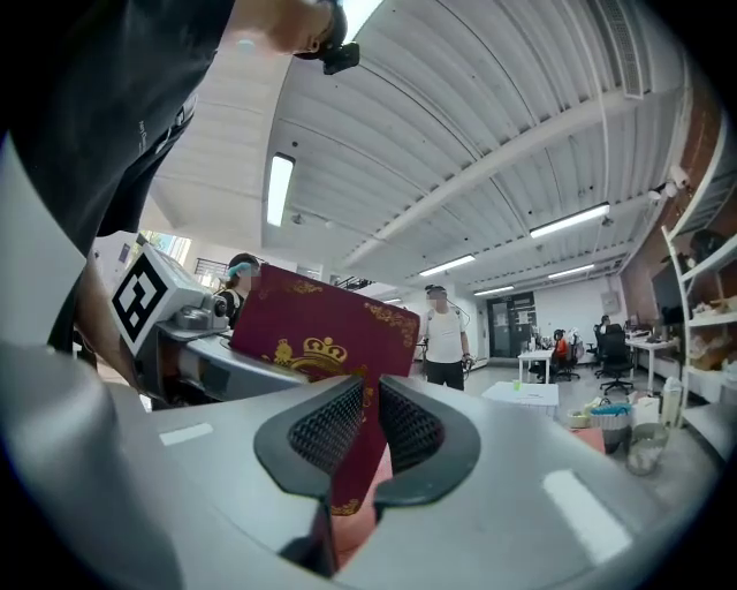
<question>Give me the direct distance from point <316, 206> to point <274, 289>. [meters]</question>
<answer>Somewhere around 2.612 meters.</answer>
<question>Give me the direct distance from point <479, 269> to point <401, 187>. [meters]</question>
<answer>Somewhere around 3.258 meters.</answer>
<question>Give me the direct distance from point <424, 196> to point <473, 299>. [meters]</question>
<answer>Somewhere around 4.233 meters.</answer>
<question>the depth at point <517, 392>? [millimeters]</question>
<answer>Around 1095 millimeters.</answer>
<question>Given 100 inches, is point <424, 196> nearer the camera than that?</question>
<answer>yes</answer>
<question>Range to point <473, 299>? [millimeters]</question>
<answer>About 5066 millimeters.</answer>
